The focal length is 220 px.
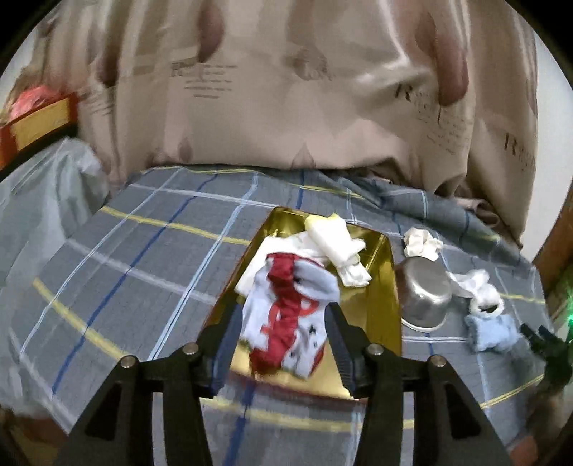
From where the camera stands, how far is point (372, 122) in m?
0.396

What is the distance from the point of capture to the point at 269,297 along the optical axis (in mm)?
199

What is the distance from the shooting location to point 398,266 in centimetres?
28.6

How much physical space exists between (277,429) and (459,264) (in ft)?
1.448

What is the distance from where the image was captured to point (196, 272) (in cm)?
27.3

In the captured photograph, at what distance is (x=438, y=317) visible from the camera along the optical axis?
23.5 centimetres

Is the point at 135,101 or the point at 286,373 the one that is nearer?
the point at 286,373

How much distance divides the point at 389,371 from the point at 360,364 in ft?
0.040

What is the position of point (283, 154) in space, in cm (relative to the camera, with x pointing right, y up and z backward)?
(0.2, 19.3, -43.0)

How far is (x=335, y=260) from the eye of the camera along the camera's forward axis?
264 millimetres

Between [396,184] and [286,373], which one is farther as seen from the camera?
[396,184]

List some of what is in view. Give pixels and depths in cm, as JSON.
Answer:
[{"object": "gold tray", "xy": [378, 287], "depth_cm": 26.8}, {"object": "steel cup", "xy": [424, 290], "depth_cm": 23.8}, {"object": "crumpled cream cloth", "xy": [421, 244], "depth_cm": 33.4}, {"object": "beige curtain", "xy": [287, 90], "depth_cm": 34.7}]

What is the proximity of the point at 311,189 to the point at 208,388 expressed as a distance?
1.457 ft

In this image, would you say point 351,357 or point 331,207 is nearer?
point 351,357

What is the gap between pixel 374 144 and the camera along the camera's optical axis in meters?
0.407

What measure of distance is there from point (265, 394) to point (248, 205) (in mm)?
318

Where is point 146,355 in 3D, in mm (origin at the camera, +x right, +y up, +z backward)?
(-142, -112, -177)

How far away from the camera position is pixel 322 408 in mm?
164
